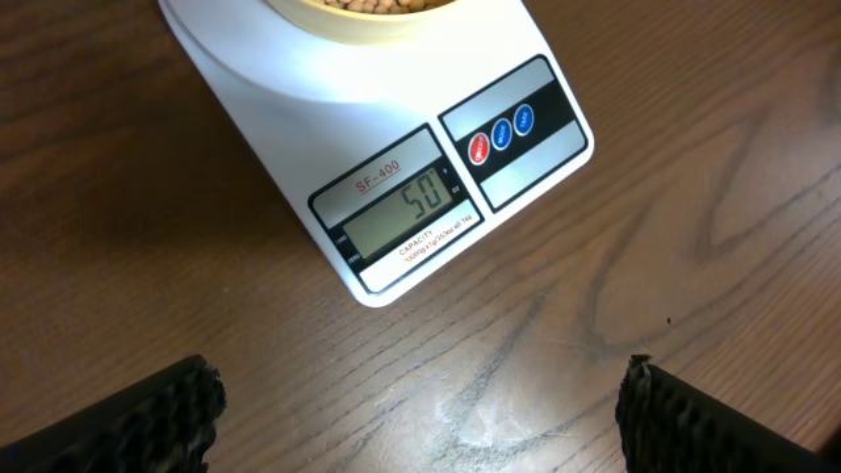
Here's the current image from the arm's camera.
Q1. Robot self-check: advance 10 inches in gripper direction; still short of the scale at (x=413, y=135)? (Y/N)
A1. N

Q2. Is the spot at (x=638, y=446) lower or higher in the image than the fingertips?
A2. lower

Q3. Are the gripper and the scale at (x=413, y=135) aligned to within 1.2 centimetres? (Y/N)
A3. N

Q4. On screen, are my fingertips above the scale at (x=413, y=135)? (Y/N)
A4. N

